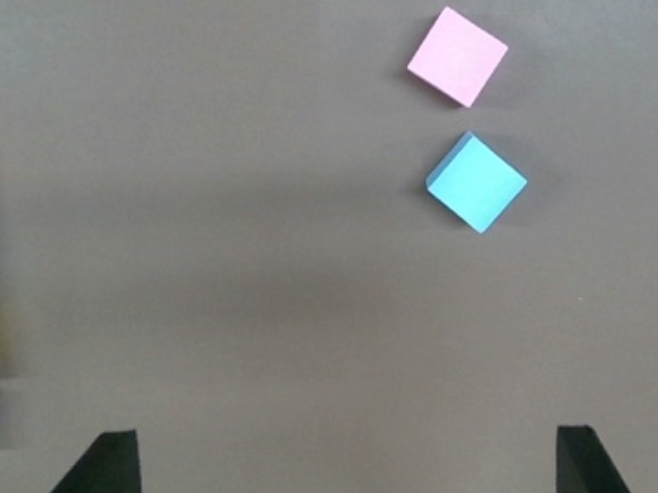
> If the wrist turned the camera toward the pink block @ 457,57, would it be turning right or left?
right
> If the image were flipped top to bottom before planning, on which side, left or right, would the pink block @ 457,57 appear?
right
